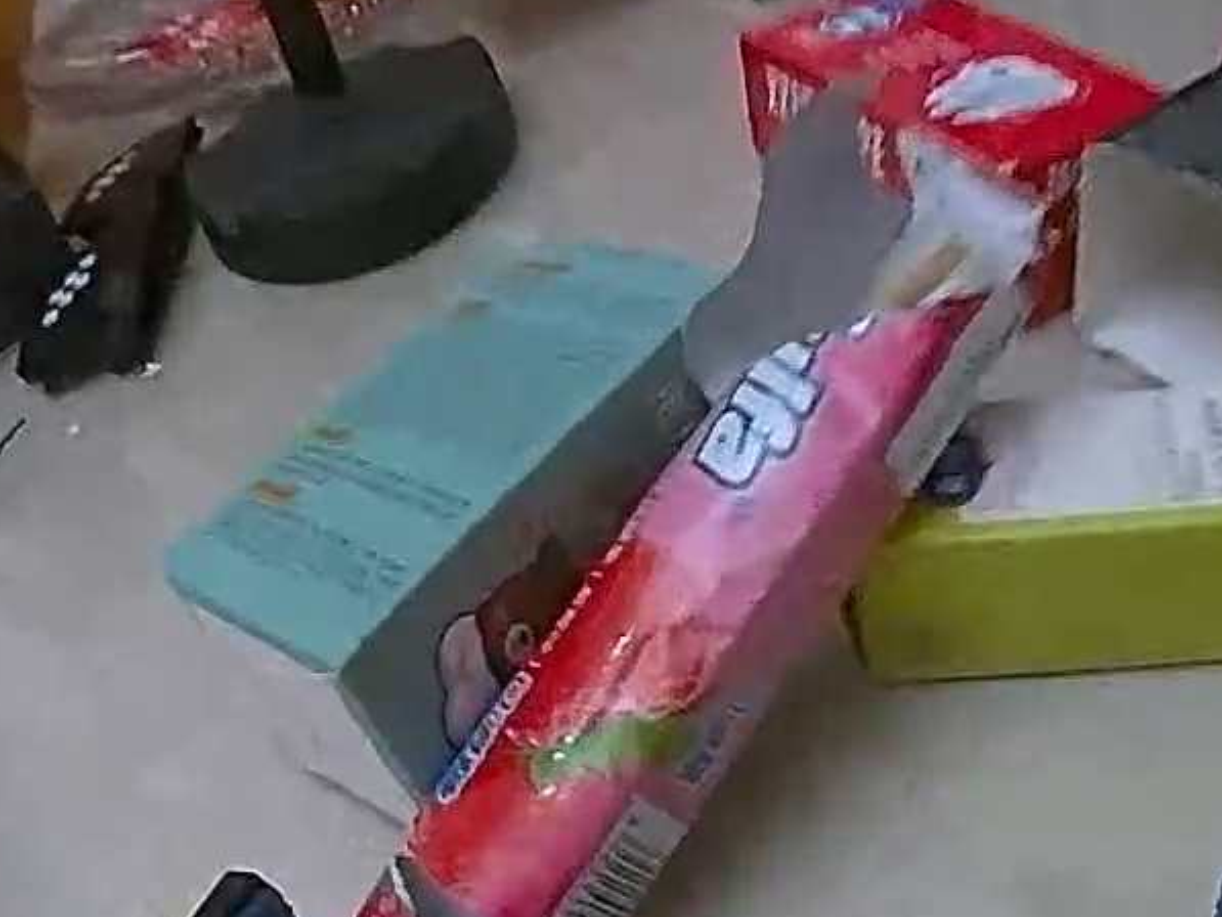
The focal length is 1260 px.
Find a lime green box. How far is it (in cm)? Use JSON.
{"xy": [1135, 527], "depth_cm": 15.8}
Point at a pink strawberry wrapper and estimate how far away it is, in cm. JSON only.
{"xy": [873, 303], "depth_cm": 15.1}
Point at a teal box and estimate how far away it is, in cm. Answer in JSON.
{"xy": [428, 527], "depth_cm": 15.4}
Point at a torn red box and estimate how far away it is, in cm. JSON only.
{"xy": [940, 64], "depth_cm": 25.0}
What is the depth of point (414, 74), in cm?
35.0
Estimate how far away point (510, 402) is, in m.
0.169
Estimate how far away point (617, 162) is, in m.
0.325
